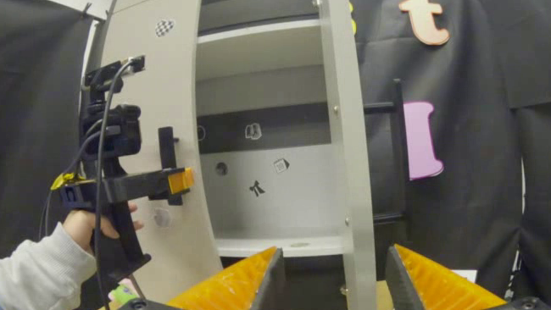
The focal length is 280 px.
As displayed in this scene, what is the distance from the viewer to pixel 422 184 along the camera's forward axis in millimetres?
880

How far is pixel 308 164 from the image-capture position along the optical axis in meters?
0.74

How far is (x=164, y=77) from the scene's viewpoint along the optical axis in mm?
471

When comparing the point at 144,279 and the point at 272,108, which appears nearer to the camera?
the point at 144,279

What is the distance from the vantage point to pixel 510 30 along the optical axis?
2.082 ft

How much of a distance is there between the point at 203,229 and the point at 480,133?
989mm

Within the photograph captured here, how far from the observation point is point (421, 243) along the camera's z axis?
0.90 metres

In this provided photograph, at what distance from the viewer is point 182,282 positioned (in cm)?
51.5

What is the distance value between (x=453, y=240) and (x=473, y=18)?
1.07 metres

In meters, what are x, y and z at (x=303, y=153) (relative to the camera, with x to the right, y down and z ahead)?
(0.076, -0.004, 0.747)

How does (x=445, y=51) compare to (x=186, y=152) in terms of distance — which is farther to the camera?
(x=445, y=51)

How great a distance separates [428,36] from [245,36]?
801mm

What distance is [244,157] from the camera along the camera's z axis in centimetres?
78.4

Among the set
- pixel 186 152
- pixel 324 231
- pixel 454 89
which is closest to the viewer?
pixel 186 152

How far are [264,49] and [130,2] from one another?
38.0cm

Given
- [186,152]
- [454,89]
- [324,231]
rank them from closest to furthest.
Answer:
[186,152] → [324,231] → [454,89]

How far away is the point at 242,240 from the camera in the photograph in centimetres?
65.3

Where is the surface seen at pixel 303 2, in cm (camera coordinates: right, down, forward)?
(4.8, -42.3, 56.9)

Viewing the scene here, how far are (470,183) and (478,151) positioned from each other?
14.6 centimetres

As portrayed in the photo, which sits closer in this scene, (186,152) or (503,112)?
(186,152)

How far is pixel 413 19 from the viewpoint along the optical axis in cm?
84.8

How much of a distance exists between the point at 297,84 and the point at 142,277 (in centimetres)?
70.3

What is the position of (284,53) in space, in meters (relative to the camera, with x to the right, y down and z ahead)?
(0.012, -0.253, 0.563)
